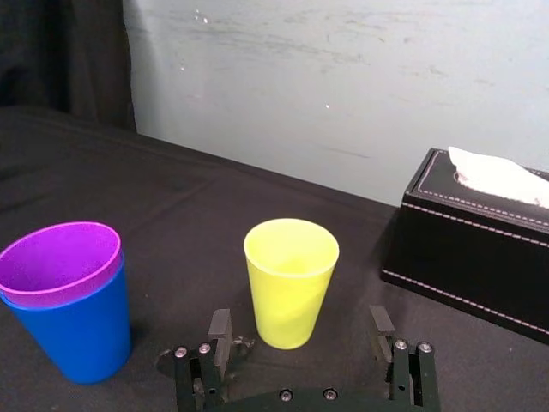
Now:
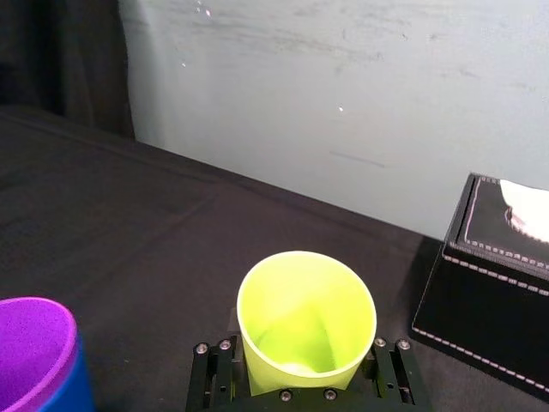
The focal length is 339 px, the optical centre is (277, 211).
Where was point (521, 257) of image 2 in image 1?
[460, 200]
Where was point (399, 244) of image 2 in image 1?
[375, 214]
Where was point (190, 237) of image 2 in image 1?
[195, 209]
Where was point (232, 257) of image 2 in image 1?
[231, 223]
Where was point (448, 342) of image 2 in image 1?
[410, 279]
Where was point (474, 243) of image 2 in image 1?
[425, 192]
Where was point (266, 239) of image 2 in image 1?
[260, 210]
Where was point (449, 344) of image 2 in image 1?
[412, 280]
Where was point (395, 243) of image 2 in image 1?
[372, 213]
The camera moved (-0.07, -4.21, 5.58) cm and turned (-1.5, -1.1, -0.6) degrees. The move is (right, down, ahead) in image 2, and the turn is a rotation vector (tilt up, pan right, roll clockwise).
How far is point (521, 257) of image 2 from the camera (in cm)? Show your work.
Same point in image 1: (460, 200)
Lens distortion: small
Corrected for the turn = (460, 200) rotated by (1.5, 1.1, 0.6) degrees = (469, 193)
Shift in y = 193 − 257 = -64 px
Pixels from centre = 193 − 211 = -18 px
Depth = (focal length × move down − pixels from centre × move ahead) ÷ shift = (339 × (-4.21) − (-18) × 5.58) ÷ (-64) = (-1427.19 − (-100.44)) ÷ (-64) = -1326.75 ÷ (-64) = 20.7 cm
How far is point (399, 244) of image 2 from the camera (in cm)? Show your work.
Same point in image 1: (375, 214)
Lens distortion: small
Corrected for the turn = (375, 214) rotated by (1.5, 1.1, 0.6) degrees = (382, 206)
Shift in y = 206 − 244 = -38 px
Pixels from centre = 206 − 211 = -5 px
Depth = (focal length × move down − pixels from centre × move ahead) ÷ shift = (339 × (-4.21) − (-5) × 5.58) ÷ (-38) = (-1427.19 − (-27.9)) ÷ (-38) = -1399.29 ÷ (-38) = 36.8 cm
